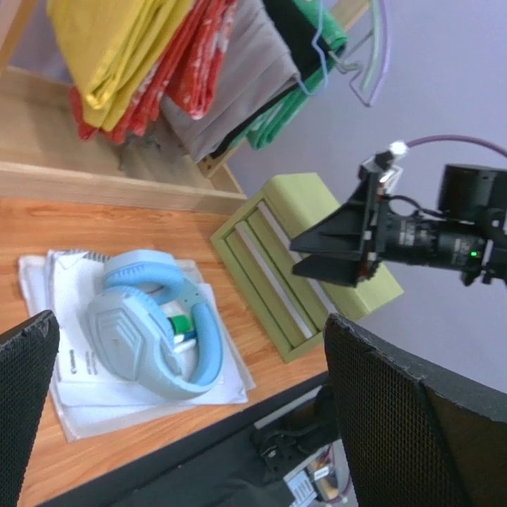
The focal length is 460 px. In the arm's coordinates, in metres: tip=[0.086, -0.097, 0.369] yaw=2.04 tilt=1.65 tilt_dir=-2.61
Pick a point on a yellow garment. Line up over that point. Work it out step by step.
Yellow garment: at (112, 32)
Where the gripper would land: left of the picture
Gap right in the picture ≈ -0.041 m, ignoring height (the point only appears right of the landing spot because of the viewpoint)
Gap up in the picture ≈ 0.437 m
Picture right, in the arm's axes = (cos(yaw), sin(yaw)) = (cos(2.04), sin(2.04)) = (-0.452, 0.892)
Picture up, in the arm's axes = (-sin(yaw), cos(yaw)) = (-0.892, -0.452)
Move = gap right × picture right + gap up × picture up = -0.041 × (-0.452, 0.892) + 0.437 × (-0.892, -0.452) = (-0.371, -0.234) m
Goal = tip + move = (0.086, -0.097) + (-0.371, -0.234) = (-0.285, -0.331) m
Length of the move = √((-0.371)² + (-0.234)²) = 0.439 m
Lined up before moving (within 0.02 m)? 0.439 ≥ 0.02, so no
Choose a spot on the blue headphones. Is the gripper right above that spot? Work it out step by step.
Blue headphones: at (127, 324)
Where the gripper would land: left of the picture
Gap right in the picture ≈ 0.118 m
Gap up in the picture ≈ 0.224 m
Picture right, in the arm's axes = (cos(yaw), sin(yaw)) = (cos(2.04), sin(2.04)) = (-0.452, 0.892)
Picture up, in the arm's axes = (-sin(yaw), cos(yaw)) = (-0.892, -0.452)
Move = gap right × picture right + gap up × picture up = 0.118 × (-0.452, 0.892) + 0.224 × (-0.892, -0.452) = (-0.253, 0.004) m
Goal = tip + move = (0.086, -0.097) + (-0.253, 0.004) = (-0.167, -0.093) m
Length of the move = √((-0.253)² + 0.004²) = 0.253 m
Lined up (within 0.02 m)? 0.253 ≥ 0.02, so no
